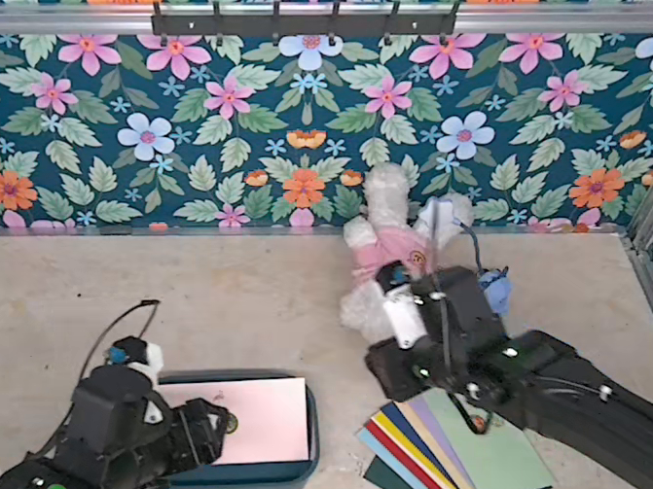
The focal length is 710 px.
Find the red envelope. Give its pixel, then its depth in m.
(377, 431), 0.979 m
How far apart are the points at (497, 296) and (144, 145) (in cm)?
59.0
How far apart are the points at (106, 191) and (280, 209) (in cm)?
29.6
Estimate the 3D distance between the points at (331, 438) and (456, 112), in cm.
53.1
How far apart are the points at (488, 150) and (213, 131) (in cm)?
43.8
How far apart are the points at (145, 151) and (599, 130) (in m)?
0.71
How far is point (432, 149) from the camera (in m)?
1.14
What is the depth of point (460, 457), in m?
0.94
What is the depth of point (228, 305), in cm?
111.9
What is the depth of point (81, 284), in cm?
115.3
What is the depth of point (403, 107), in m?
1.08
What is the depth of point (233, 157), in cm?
115.0
